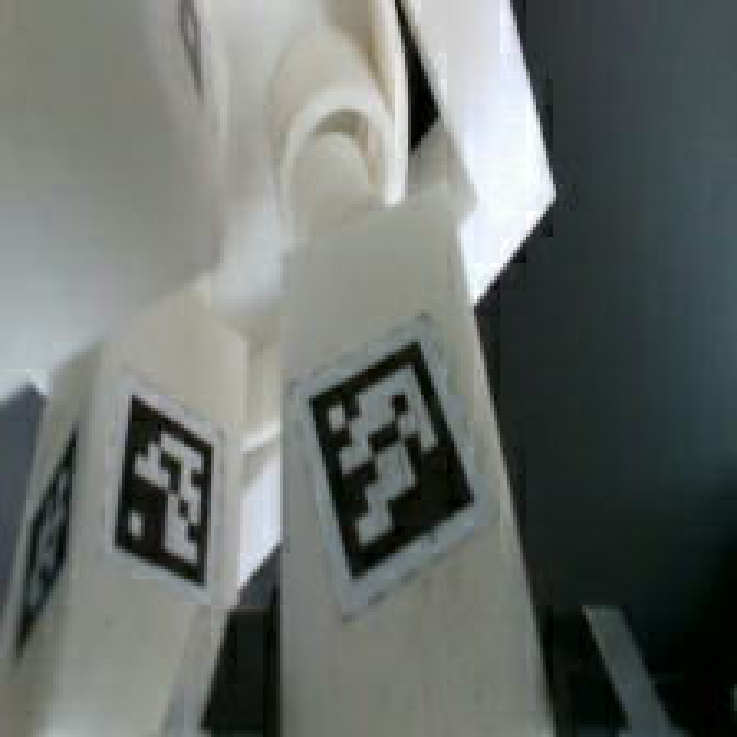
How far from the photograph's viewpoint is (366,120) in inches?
5.27

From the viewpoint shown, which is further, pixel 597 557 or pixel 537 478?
pixel 597 557

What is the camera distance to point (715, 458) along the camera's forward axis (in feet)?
1.055

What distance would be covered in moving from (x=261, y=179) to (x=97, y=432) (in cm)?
6.4

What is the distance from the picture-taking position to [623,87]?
18.6cm

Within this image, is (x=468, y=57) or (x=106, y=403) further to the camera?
(x=468, y=57)

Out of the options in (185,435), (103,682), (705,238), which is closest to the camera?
(103,682)

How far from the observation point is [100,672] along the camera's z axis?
0.090 m

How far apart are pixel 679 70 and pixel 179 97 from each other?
0.636 ft

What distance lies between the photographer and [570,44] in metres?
0.172

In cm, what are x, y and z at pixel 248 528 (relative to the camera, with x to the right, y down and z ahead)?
(-4.1, 3.0, 17.0)

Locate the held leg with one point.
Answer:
[396,462]

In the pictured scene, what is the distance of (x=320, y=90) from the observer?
121mm

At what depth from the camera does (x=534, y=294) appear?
0.214m

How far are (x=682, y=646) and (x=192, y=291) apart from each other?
45.9 cm

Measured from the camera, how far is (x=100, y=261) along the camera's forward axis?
0.056 m

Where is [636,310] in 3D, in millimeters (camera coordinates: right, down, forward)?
(121, -13, 240)

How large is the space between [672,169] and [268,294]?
0.164 meters
